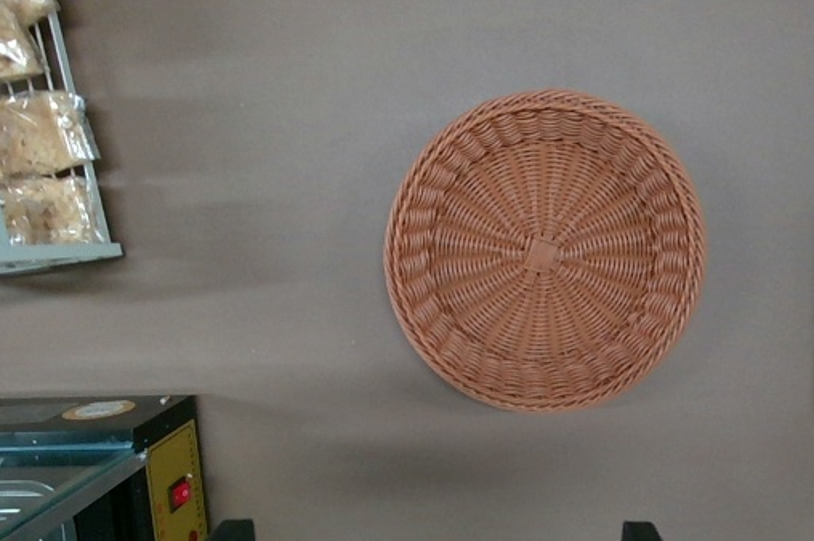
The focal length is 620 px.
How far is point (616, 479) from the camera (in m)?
0.660
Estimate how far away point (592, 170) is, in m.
0.592
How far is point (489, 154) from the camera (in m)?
0.590
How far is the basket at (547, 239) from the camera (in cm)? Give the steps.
True size ≈ 29.0 cm
Opposite edges: (385, 250), (704, 250)
Apparent size = 704 − 385 = 319 px
Distance = focal length × true size / apparent size = 620 × 29.0 / 319 = 56.4 cm
